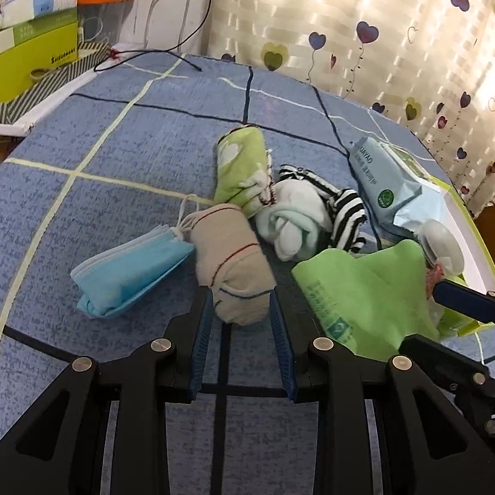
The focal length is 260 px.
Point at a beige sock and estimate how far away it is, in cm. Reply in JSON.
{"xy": [232, 263], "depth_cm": 15.7}
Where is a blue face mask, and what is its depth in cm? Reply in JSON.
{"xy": [117, 277], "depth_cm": 13.1}
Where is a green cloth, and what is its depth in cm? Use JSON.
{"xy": [244, 180], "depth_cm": 19.8}
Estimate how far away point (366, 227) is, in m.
0.275
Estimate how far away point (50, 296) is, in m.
0.147
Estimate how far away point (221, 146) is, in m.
0.266
